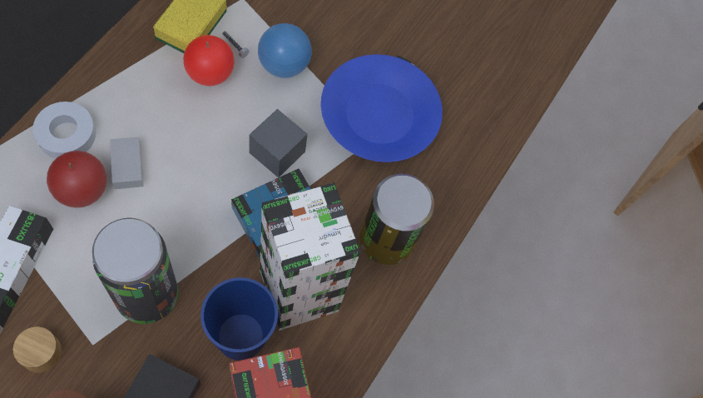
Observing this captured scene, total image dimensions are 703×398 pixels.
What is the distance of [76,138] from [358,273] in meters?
0.369

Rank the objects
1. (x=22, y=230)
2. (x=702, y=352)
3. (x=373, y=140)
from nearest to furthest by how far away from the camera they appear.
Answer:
1. (x=22, y=230)
2. (x=373, y=140)
3. (x=702, y=352)

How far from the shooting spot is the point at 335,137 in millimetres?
966

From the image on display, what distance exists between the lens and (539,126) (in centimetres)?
190.9

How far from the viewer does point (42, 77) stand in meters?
1.470

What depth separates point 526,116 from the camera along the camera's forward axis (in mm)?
1036

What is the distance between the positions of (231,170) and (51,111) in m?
0.225

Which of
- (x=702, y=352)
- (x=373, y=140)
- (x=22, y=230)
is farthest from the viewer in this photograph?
(x=702, y=352)

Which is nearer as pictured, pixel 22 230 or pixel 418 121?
pixel 22 230

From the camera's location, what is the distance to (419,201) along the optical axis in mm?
834

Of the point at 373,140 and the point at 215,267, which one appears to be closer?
the point at 215,267

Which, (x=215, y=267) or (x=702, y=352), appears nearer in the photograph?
(x=215, y=267)

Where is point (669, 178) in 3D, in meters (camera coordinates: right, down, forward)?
(0.766, -0.049, 1.892)

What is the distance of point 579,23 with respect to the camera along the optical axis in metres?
1.106

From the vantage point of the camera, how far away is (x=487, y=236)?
1777 mm

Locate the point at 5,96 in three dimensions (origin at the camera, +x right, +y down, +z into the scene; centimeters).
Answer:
(-61.7, -18.3, 140.0)

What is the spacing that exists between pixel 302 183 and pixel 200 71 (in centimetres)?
18.7

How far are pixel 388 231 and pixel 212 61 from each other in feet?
1.024

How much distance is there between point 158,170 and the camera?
94.5 cm

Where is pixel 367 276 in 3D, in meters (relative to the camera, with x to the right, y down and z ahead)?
(0.019, 0.091, 0.923)

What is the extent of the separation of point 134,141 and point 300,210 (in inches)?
12.29

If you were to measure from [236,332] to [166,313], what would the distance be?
0.261 feet

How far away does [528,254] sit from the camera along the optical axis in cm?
177.1
